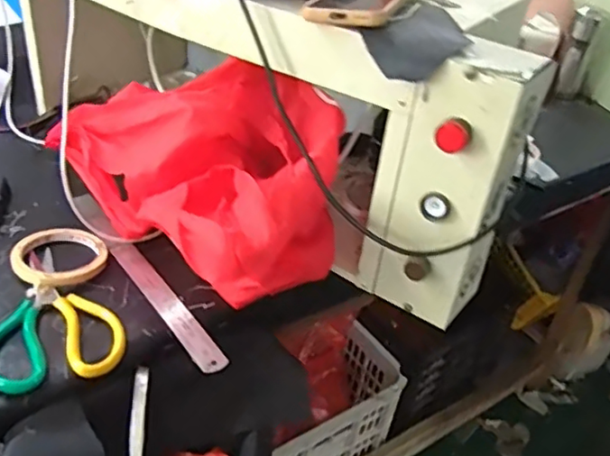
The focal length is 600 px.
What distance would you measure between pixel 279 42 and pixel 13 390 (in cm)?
39.0

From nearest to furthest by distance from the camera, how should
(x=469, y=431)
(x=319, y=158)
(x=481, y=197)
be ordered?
(x=481, y=197), (x=319, y=158), (x=469, y=431)

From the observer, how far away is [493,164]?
0.512 m

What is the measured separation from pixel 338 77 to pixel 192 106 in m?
0.160

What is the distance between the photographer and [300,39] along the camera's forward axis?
0.554m

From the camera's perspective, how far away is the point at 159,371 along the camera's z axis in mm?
588

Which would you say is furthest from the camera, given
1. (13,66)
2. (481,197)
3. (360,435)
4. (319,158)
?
(360,435)

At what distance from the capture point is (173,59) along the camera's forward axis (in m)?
1.059

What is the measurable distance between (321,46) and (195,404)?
37.2 cm

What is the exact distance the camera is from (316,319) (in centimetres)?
71.6

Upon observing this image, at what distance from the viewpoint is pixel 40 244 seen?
663 millimetres

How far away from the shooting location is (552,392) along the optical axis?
4.857ft

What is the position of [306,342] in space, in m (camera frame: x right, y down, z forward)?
(0.003, 0.210, 1.111)

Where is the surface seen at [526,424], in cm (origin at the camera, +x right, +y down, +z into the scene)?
(51.6, 45.6, 140.2)

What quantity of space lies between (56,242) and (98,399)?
205 mm

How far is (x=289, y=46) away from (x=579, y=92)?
0.843 metres

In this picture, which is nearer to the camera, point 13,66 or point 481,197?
point 481,197

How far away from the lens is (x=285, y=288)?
0.627 metres

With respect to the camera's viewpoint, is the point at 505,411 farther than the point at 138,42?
Yes

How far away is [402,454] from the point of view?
1.184m

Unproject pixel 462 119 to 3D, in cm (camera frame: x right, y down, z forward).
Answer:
(13.4, -9.2, 50.3)

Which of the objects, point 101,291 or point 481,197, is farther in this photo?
point 101,291

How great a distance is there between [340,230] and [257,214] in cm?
20.6
